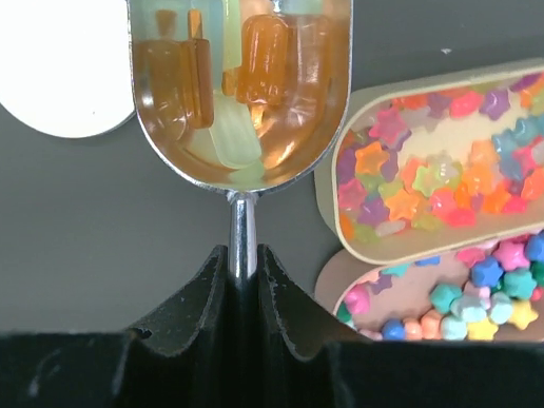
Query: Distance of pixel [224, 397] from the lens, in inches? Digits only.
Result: 3.9
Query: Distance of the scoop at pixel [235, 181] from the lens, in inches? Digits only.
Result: 4.3
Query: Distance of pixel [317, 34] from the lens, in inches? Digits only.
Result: 4.2
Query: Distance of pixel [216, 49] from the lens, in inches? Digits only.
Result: 4.1
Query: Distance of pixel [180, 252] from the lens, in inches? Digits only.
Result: 10.4
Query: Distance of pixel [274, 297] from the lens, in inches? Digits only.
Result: 3.8
